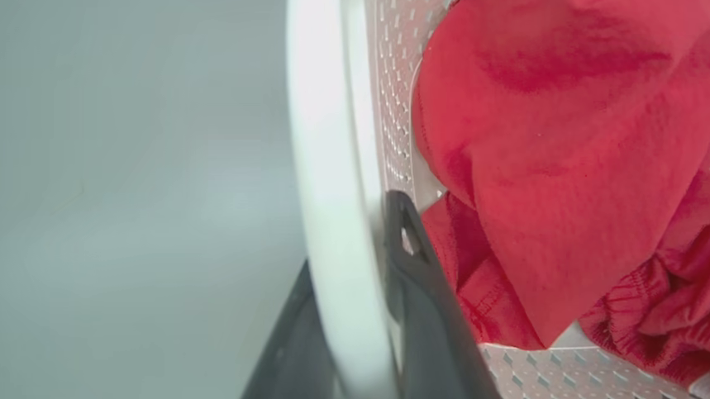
### What's the camera depth reading for the spot at (59, 344)? Tell me briefly.
The camera is 35.7cm from the spot at (59, 344).

### Judge whether the spot at (182, 106) lies more than 60cm away from the camera.
No

### What's the camera depth reading for the spot at (458, 164)? Tell me briefly.
The depth is 17.2cm.

